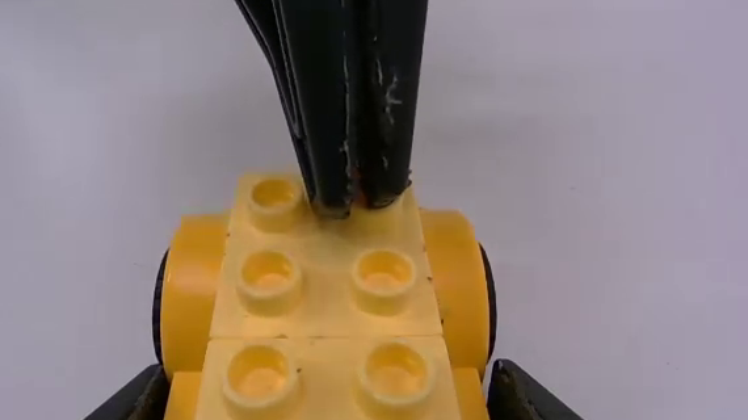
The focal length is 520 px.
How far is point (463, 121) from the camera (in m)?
0.173
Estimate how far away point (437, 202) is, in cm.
14.6
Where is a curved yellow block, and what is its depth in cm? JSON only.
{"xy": [194, 256], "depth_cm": 9.0}
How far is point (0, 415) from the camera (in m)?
0.105
